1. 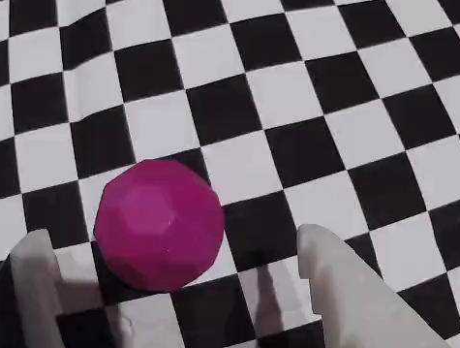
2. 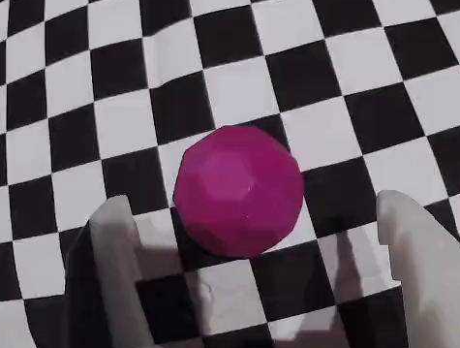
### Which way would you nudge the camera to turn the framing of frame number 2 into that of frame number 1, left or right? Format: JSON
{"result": "right"}

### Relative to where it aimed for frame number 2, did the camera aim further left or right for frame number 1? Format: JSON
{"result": "right"}

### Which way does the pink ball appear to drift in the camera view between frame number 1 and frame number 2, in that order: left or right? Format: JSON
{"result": "right"}

